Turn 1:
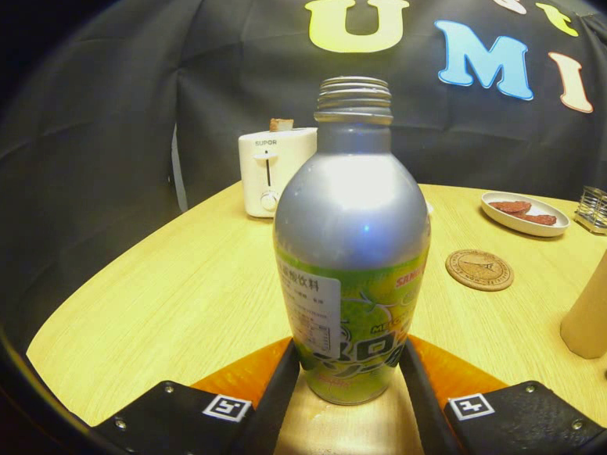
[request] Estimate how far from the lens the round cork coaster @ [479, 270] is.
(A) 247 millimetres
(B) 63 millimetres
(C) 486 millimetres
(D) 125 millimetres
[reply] (A) 247 millimetres
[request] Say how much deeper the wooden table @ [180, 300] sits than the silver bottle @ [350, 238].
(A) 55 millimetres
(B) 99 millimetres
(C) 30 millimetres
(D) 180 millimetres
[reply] (D) 180 millimetres
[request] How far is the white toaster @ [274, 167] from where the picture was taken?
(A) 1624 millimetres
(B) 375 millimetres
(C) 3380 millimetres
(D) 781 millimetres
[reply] (B) 375 millimetres
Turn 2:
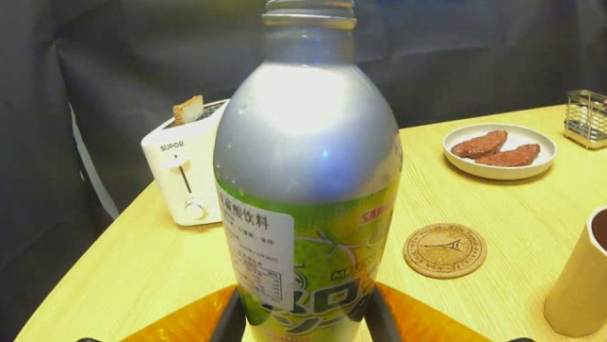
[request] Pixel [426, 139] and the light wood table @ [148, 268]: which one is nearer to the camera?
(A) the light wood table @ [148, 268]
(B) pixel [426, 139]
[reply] (A) the light wood table @ [148, 268]
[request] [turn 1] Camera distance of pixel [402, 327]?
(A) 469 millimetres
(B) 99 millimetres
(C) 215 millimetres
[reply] (B) 99 millimetres
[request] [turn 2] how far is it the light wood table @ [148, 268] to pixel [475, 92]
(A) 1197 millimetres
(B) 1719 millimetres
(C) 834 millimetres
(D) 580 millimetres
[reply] (C) 834 millimetres
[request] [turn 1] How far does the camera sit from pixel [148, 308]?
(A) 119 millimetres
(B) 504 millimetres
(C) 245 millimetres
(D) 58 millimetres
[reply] (C) 245 millimetres
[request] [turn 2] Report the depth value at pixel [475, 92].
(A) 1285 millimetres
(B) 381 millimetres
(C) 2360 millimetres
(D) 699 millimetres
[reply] (D) 699 millimetres
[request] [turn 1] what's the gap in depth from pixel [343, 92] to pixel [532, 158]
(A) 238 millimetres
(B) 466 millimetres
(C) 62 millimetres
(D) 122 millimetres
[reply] (B) 466 millimetres
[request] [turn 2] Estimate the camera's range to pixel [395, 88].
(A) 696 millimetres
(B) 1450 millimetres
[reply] (A) 696 millimetres
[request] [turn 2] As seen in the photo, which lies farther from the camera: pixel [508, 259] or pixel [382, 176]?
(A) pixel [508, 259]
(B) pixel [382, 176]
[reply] (A) pixel [508, 259]
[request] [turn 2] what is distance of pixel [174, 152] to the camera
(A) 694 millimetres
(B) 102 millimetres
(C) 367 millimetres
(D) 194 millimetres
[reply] (C) 367 millimetres
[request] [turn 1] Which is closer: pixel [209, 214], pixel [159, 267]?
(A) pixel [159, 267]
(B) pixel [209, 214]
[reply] (A) pixel [159, 267]
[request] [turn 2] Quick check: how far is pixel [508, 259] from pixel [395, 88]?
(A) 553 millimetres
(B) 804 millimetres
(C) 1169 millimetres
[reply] (A) 553 millimetres
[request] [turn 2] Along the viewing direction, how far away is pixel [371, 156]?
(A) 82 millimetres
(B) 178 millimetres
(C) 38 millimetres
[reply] (A) 82 millimetres
